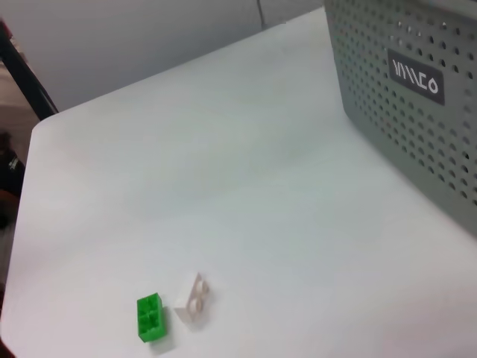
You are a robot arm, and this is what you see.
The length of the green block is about 31 mm.
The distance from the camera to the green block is 316 mm.
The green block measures 19 mm across.
